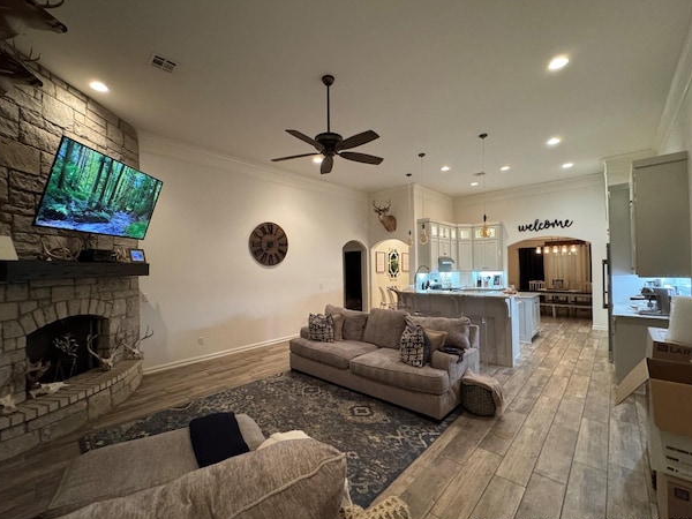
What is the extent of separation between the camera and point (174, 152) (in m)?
4.63

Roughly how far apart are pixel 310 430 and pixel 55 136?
4.01 m

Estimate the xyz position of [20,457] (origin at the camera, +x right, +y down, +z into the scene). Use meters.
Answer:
(-2.77, 1.68, 2.38)

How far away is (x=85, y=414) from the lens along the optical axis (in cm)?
288

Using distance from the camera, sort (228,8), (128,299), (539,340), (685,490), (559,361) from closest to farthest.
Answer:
(685,490) < (228,8) < (128,299) < (559,361) < (539,340)

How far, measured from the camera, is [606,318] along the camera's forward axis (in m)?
6.56

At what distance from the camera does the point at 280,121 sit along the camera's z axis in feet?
13.3

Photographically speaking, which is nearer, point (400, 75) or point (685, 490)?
point (685, 490)

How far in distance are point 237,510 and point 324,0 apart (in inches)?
118

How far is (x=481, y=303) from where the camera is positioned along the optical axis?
4.81m

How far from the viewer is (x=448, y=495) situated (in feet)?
6.59

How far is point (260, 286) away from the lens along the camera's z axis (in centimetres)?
570

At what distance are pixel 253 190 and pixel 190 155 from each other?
1.20m

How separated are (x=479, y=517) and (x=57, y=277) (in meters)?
4.07

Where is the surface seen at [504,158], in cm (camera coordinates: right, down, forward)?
(303, -193, 579)

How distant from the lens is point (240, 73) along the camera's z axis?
3037 mm

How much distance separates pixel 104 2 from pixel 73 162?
4.70 feet

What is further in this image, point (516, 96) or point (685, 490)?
point (516, 96)

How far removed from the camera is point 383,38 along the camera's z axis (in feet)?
8.68

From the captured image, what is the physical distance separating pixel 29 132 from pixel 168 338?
9.77ft

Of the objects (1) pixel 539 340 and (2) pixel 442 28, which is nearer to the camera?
(2) pixel 442 28

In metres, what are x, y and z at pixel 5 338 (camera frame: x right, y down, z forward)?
(-3.10, 0.72, 2.57)

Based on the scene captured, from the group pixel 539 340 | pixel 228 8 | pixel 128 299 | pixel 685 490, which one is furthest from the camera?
pixel 539 340
